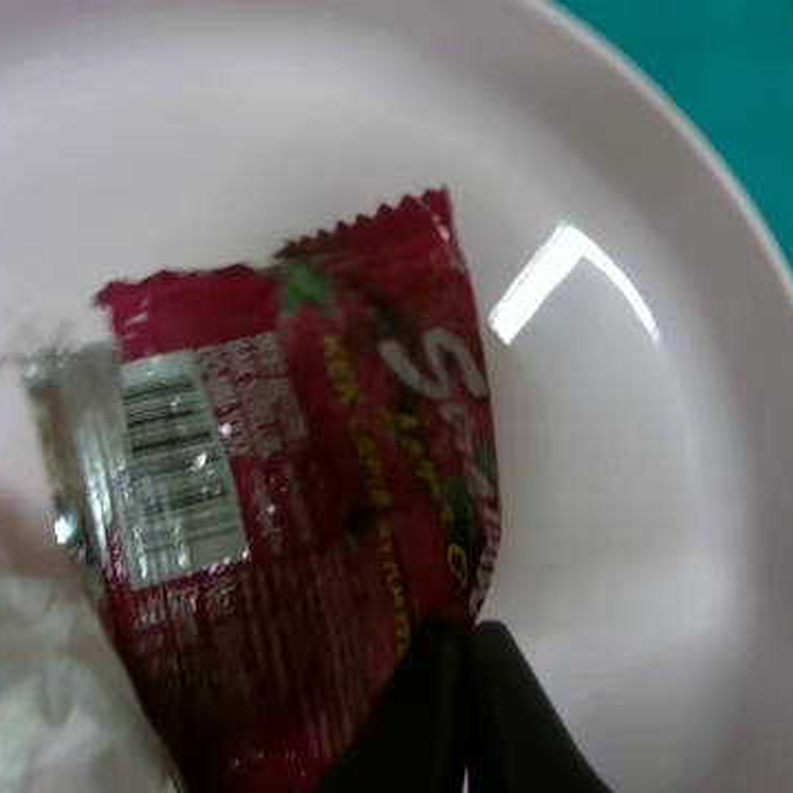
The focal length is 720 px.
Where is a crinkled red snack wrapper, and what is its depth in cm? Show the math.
Location: (296, 494)
Edge pixels: (102, 567), (493, 454)
Size in the image = √((493 − 102)² + (567 − 454)²) = 407 px
Physical size ≈ 5.7 cm
Depth = focal length × physical size ÷ size in the image = 720 × 5.7 ÷ 407 = 10.1 cm
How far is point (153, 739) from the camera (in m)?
0.103
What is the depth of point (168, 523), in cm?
9.9
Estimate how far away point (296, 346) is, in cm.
10.1
